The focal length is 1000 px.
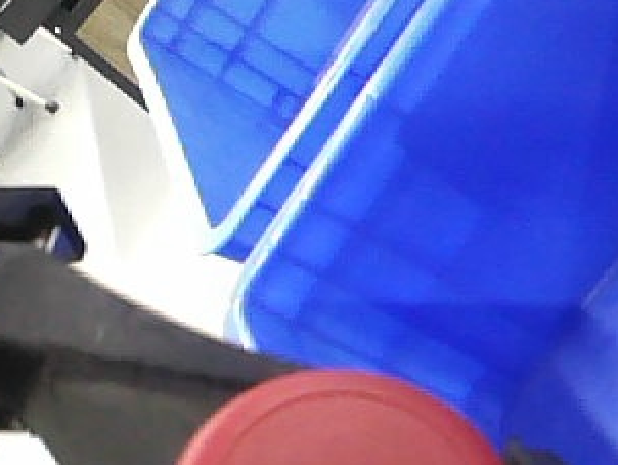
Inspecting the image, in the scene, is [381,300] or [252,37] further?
[252,37]

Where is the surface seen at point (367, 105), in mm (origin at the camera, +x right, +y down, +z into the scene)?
(25, -54, 431)

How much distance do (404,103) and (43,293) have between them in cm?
29.0

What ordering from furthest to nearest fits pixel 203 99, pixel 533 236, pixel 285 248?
pixel 203 99 → pixel 533 236 → pixel 285 248

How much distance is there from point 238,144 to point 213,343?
1.886 feet

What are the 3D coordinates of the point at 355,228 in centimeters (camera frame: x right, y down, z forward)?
(2.1, -0.2, 45.1)

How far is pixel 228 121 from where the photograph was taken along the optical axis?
2.547 feet

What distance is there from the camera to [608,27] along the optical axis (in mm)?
446

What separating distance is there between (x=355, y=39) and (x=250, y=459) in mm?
343

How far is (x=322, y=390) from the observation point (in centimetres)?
10.2

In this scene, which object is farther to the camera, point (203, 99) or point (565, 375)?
point (203, 99)

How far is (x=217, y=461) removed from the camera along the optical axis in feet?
0.32

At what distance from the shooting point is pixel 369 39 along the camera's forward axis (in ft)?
1.39

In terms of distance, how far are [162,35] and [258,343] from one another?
478 mm

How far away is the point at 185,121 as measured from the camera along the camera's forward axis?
0.69m

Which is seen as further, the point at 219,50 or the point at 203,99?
the point at 219,50

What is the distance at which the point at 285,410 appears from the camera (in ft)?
0.33

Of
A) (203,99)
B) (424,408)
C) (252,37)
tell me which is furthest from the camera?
(252,37)

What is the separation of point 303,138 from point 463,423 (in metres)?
0.35

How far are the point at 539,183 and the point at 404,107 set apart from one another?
8.0 cm

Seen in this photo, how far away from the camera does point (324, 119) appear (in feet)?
1.42

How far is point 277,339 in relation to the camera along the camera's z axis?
0.44m

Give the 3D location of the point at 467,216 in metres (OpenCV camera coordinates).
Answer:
(0.074, -0.008, 0.464)
